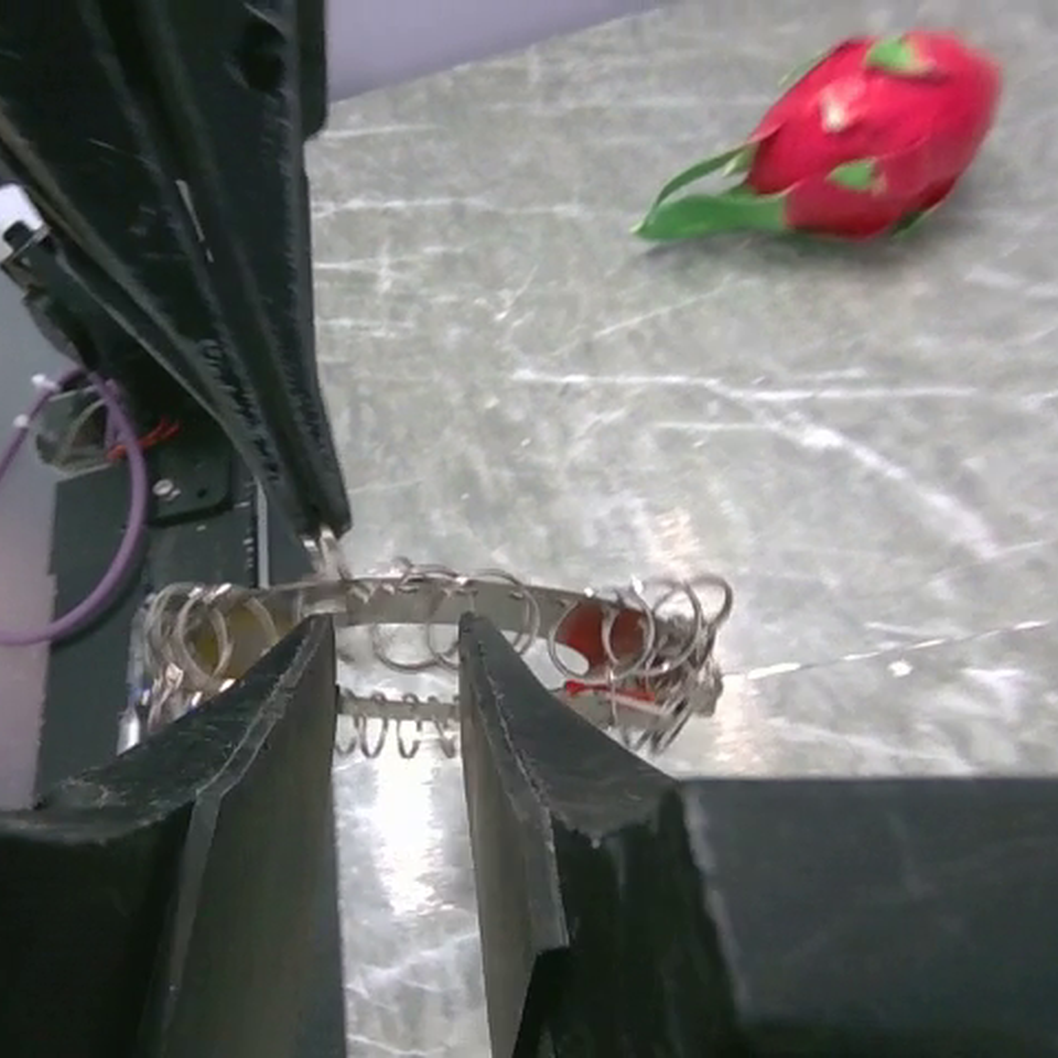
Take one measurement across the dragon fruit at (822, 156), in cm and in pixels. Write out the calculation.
Actual size: about 9.0 cm
Edges: (778, 101), (885, 233)
Apparent size = sqrt((885 - 778)^2 + (233 - 101)^2) = 170 px
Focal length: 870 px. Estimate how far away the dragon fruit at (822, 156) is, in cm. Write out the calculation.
Depth = focal length * actual size / apparent size = 870 * 9.0 / 170 = 46.1 cm
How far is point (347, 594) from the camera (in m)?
0.171
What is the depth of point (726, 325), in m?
0.476
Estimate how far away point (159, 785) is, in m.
0.078
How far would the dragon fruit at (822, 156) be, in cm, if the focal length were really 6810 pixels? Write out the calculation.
Depth = focal length * actual size / apparent size = 6810 * 9.0 / 170 = 360.5 cm
